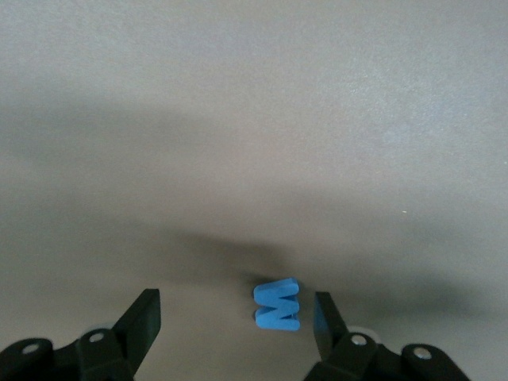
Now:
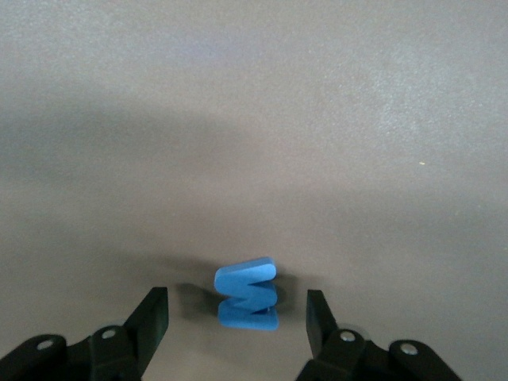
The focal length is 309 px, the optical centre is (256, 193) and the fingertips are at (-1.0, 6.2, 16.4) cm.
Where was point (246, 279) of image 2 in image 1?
[277, 294]
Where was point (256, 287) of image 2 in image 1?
[284, 300]
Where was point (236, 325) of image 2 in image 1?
[268, 327]
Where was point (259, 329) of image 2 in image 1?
[285, 330]
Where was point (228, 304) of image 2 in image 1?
[262, 312]
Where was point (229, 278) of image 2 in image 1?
[264, 293]
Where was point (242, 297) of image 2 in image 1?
[273, 307]
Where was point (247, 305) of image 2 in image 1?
[277, 312]
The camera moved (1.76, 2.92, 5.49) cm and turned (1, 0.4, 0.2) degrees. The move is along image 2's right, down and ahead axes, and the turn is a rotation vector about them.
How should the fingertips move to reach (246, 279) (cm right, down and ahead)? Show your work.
Match in image 1: (277, 294)
Lens distortion: small
Corrected for the turn = (277, 294) rotated by (-1, -0.4, -0.2) degrees = (275, 300)
Parallax in x = 275 − 246 = 29 px
Pixels from centre = 275 − 256 = 19 px
Depth = (focal length × move right − pixels from centre × move ahead) ÷ parallax = (309 × 1.76 − 19 × 5.49) ÷ 29 = (543.84 − 104.31) ÷ 29 = 439.53 ÷ 29 = 15.2 cm
Right of the camera = (x − centre x) × depth ÷ focal length = (246 − 256) × 15.2 ÷ 309 = -0.5 cm
Down from the camera = (y − centre y) × depth ÷ focal length = (279 − 193) × 15.2 ÷ 309 = 4.2 cm
Offset = (right, down, depth) − fingertips = (-0.5, 4.2, 15.2) − (-1.0, 6.2, 16.4) = (0.5, -2.0, -1.2) cm
Between the fingers? no
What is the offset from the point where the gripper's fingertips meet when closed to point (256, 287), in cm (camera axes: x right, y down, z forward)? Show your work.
Match in image 1: (284, 300)
Lens distortion: small
Corrected for the turn = (284, 300) rotated by (-1, -0.4, -0.2) degrees = (282, 306)
Parallax in x = 282 − 256 = 26 px
Pixels from centre = 282 − 256 = 26 px
Depth = (focal length × move right − pixels from centre × move ahead) ÷ parallax = (309 × 1.76 − 26 × 5.49) ÷ 26 = (543.84 − 142.74) ÷ 26 = 401.1 ÷ 26 = 15.4 cm
Right of the camera = (x − centre x) × depth ÷ focal length = (256 − 256) × 15.4 ÷ 309 = 0.0 cm
Down from the camera = (y − centre y) × depth ÷ focal length = (287 − 193) × 15.4 ÷ 309 = 4.7 cm
Offset = (right, down, depth) − fingertips = (0.0, 4.7, 15.4) − (-1.0, 6.2, 16.4) = (1.0, -1.5, -1.0) cm
Between the fingers? maybe
